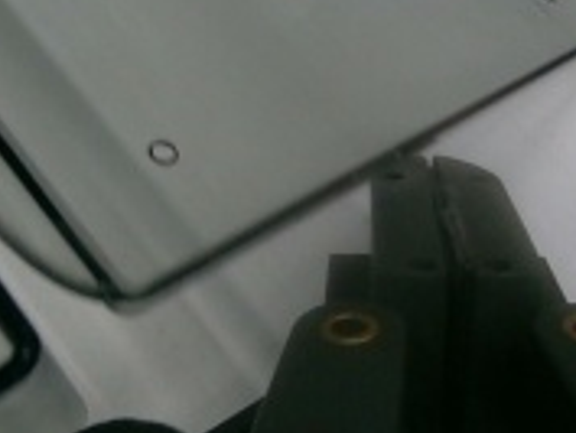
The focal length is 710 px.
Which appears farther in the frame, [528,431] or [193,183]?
[193,183]

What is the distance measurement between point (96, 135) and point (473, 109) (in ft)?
0.211

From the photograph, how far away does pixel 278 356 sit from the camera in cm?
10.3

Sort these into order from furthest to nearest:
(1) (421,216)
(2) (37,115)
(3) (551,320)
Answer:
(2) (37,115) > (1) (421,216) > (3) (551,320)

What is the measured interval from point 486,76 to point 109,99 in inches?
2.63

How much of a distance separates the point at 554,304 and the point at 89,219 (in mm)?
65

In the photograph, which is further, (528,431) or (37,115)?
(37,115)

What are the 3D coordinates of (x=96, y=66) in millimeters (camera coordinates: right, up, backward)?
(-31, 25, -121)

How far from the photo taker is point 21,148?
0.330 ft

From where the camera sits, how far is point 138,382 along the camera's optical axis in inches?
3.95

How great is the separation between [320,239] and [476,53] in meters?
0.054

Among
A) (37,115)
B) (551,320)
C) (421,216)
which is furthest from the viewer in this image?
(37,115)

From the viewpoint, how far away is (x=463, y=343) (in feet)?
0.258

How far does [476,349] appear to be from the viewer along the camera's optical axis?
0.078m

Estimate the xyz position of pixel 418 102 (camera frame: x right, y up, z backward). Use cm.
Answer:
(2.3, 2.0, -12.4)

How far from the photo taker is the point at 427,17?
13.3cm

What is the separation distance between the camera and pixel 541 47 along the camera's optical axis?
0.133m

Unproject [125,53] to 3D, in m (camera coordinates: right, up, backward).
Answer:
(-0.027, 0.028, -0.122)

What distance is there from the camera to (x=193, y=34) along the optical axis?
0.126 meters

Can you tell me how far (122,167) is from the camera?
11.0 centimetres

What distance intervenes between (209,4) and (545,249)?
7.3cm
